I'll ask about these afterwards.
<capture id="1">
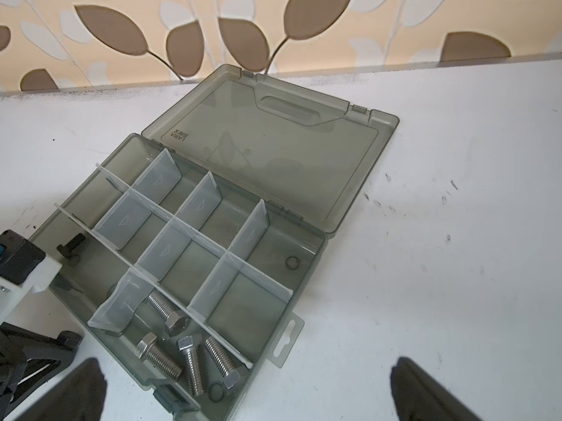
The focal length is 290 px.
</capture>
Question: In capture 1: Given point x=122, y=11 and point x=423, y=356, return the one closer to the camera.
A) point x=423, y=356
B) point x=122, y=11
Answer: A

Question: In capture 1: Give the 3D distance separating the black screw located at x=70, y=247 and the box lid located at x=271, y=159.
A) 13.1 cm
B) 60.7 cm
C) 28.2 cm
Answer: C

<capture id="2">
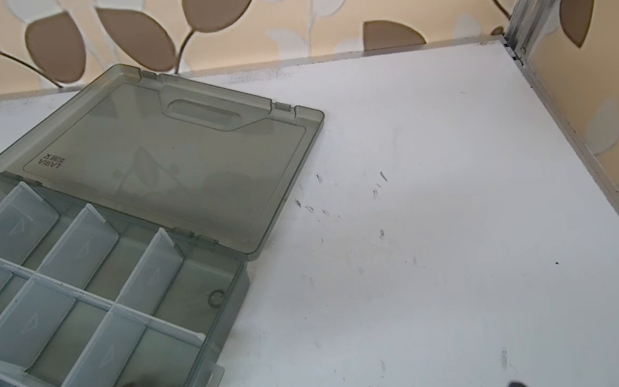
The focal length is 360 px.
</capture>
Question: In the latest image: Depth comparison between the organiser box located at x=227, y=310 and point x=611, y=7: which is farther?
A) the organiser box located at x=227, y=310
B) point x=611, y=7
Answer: B

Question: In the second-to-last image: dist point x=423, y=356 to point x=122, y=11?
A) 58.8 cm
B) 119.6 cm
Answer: A

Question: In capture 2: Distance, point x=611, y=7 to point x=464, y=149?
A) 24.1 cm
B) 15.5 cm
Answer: A

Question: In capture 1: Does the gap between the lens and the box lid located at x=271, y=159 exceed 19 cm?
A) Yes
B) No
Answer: A

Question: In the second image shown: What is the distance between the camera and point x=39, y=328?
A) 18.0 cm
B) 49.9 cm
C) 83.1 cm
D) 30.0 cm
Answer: D

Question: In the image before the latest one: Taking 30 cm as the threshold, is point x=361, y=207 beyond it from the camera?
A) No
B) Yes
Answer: B

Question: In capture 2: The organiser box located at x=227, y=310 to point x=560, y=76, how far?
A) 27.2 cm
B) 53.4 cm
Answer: B

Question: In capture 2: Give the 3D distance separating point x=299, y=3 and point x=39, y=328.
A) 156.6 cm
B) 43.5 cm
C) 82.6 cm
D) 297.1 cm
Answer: B

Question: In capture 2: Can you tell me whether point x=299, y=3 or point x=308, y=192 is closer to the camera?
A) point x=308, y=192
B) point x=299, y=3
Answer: A

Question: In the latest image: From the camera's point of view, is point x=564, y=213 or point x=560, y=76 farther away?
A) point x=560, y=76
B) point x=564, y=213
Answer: A

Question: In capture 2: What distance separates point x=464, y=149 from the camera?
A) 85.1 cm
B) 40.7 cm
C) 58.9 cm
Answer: B

